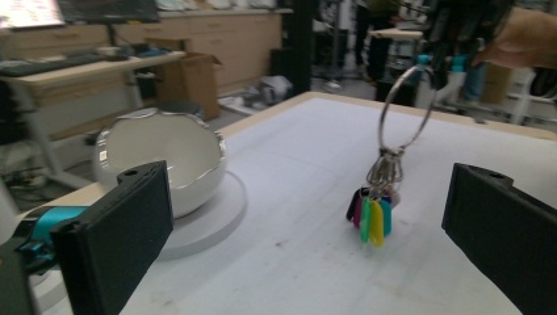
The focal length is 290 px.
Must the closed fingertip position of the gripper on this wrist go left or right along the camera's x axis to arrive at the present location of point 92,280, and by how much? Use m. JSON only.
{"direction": "left", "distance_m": 0.047}

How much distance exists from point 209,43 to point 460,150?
2787 mm

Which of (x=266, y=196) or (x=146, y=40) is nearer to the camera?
(x=266, y=196)

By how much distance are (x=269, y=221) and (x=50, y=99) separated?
173.1 centimetres

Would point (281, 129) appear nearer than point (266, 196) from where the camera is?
No

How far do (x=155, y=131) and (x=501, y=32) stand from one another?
1.238ft

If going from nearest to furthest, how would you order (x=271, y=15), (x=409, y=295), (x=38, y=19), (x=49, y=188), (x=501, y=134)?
(x=409, y=295) → (x=501, y=134) → (x=38, y=19) → (x=49, y=188) → (x=271, y=15)

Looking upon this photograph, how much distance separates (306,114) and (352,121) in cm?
10.4

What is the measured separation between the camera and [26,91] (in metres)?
1.335

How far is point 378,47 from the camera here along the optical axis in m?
3.081

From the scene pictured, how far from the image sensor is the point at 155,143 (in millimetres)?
347

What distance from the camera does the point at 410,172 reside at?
42.2 centimetres

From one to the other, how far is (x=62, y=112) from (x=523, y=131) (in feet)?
6.461

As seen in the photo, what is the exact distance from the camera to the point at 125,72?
1817mm

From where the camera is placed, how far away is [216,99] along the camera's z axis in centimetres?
249.8

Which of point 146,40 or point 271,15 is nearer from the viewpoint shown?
point 146,40

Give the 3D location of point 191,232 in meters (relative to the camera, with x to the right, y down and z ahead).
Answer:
(-0.092, 0.079, 0.298)

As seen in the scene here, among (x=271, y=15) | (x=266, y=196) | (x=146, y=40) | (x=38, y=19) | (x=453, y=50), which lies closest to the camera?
(x=453, y=50)

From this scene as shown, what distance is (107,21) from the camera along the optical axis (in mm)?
1600

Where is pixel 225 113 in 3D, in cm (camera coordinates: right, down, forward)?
(-49.6, -40.9, 265.0)

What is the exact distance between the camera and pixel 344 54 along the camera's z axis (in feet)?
13.934

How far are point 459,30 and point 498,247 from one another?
275 mm

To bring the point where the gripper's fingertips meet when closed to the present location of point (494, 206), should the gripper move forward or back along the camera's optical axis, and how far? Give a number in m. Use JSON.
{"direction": "back", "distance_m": 0.042}

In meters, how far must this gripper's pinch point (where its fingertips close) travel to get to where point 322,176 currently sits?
0.310

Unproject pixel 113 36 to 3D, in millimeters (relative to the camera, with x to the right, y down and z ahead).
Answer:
(-1019, -750, 1745)

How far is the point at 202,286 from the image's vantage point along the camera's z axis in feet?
0.837

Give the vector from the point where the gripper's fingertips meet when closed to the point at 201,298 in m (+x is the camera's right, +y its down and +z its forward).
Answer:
(-0.076, 0.114, 0.131)
